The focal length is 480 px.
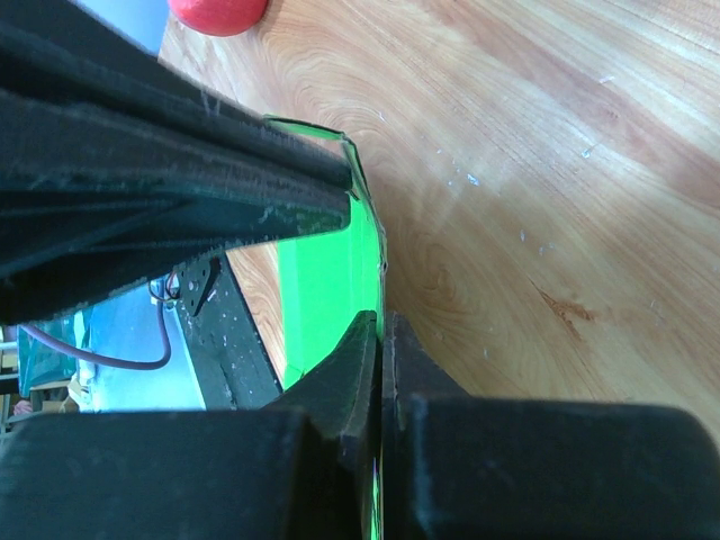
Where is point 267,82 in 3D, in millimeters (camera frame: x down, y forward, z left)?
(-147, 381, 73)

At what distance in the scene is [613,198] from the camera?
16.9cm

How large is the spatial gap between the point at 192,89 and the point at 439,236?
0.166 metres

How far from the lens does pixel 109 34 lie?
0.258 feet

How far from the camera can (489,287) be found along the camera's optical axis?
0.212m

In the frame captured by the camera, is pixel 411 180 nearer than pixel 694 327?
No

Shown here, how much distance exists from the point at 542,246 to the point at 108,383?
2.513ft

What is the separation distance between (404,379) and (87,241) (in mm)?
64

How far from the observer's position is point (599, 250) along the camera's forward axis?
0.173 meters

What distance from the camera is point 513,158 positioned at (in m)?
0.203

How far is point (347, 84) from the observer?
298 millimetres

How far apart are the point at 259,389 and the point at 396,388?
30.9 cm

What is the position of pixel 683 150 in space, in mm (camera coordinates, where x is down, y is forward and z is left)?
(-39, 152, -105)

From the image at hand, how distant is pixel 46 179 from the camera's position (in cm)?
6.8

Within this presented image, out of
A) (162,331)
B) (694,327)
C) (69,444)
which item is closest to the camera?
(69,444)

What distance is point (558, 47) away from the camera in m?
0.187

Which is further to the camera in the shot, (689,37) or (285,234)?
(689,37)
